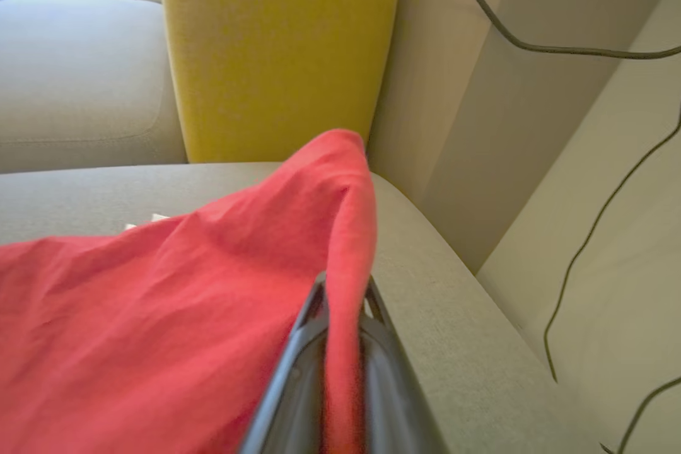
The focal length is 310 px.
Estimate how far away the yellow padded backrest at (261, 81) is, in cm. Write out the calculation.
Real size ≈ 28.8 cm
Opposite edges: (174, 81), (380, 81)
Size in pixels = 380 - 174 = 206 px
Depth = focal length * real size / size in pixels = 310 * 28.8 / 206 = 43.3 cm
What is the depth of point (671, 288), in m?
0.33
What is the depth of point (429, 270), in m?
0.33
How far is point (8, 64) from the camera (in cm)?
56.0
